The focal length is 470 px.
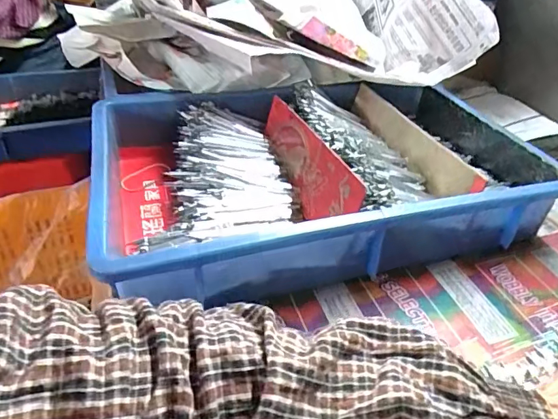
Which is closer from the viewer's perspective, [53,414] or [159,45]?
[53,414]

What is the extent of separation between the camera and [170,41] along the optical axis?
575 millimetres

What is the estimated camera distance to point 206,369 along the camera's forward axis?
0.693ft

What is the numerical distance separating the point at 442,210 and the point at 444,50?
25.6 centimetres

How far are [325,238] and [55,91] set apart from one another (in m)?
0.973

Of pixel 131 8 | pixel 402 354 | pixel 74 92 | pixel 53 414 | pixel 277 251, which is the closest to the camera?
pixel 53 414

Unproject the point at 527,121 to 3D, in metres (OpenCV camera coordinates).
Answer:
(0.350, -0.124, 0.629)

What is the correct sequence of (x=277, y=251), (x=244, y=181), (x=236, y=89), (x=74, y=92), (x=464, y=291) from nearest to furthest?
(x=277, y=251) < (x=464, y=291) < (x=244, y=181) < (x=236, y=89) < (x=74, y=92)

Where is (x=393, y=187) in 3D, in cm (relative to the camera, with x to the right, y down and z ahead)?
(10.2, -1.9, 40.6)

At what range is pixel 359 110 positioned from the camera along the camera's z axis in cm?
61.6

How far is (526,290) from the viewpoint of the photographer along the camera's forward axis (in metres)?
0.413

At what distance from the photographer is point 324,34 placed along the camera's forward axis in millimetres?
555

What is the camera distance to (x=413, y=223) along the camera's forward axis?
1.272 ft

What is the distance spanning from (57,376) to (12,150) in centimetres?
79.4

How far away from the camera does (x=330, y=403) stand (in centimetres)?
21.9

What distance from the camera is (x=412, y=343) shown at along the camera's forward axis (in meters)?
0.239

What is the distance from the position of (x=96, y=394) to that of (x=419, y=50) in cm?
52.1

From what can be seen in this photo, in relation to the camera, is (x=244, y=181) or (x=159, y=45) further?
(x=159, y=45)

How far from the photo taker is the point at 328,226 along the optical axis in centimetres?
36.1

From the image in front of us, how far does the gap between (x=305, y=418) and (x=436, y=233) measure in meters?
0.255

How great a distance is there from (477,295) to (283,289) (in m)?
0.171

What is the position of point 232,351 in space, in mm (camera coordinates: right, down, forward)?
(-21, 65, 219)

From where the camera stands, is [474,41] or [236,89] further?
[236,89]
